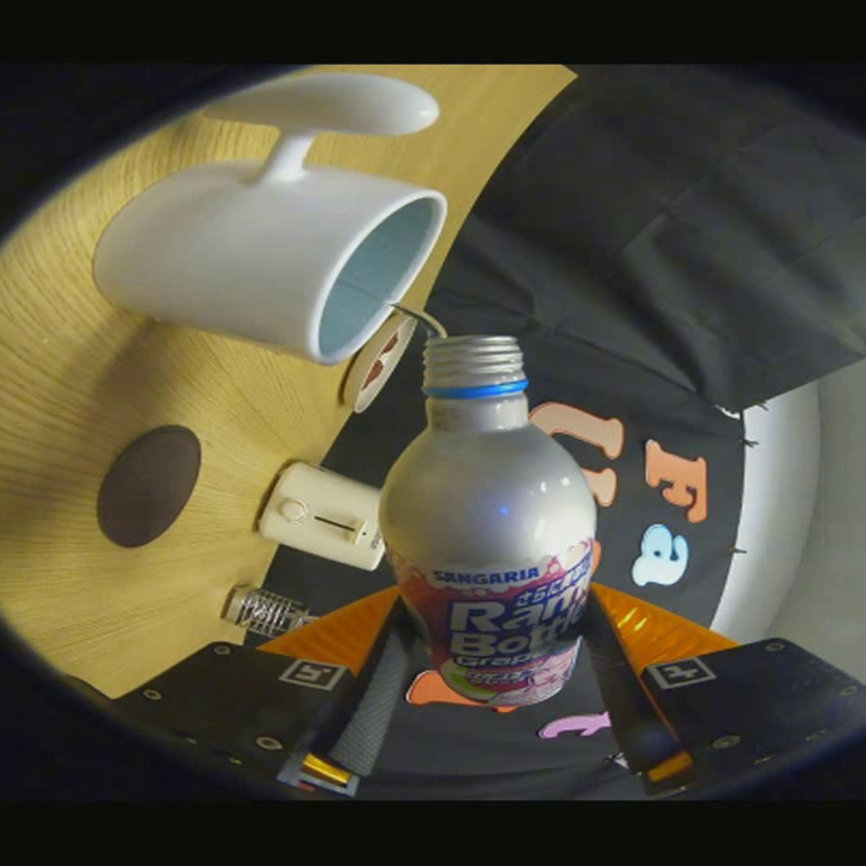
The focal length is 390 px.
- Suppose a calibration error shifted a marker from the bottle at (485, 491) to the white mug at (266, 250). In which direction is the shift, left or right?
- left
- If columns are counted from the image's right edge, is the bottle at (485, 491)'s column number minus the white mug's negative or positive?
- negative
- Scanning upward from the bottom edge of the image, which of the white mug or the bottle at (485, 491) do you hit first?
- the bottle
